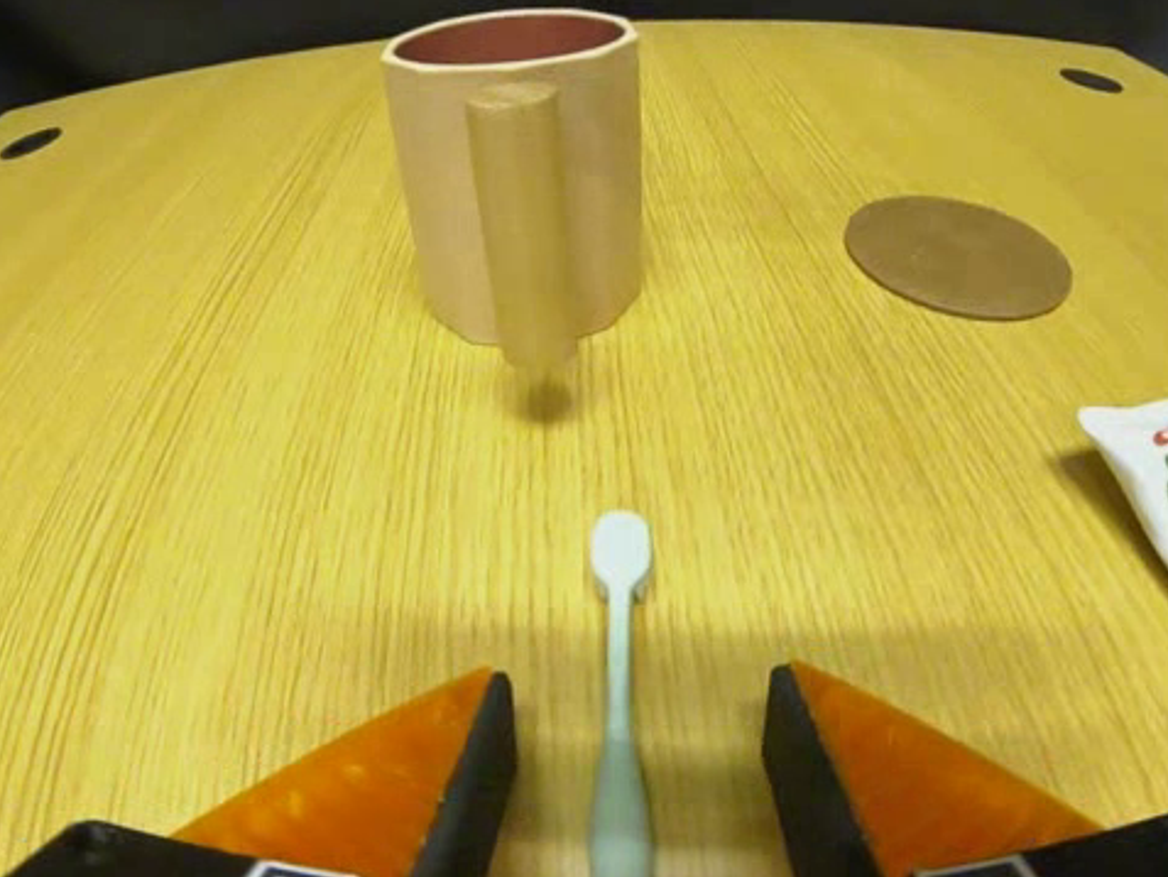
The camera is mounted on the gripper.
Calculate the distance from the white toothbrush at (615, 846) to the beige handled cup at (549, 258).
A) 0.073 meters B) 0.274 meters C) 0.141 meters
C

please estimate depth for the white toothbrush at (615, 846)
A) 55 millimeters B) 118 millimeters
B

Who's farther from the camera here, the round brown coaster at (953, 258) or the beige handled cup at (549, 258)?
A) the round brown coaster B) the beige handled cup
A

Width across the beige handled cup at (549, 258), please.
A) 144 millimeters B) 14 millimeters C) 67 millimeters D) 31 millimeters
C

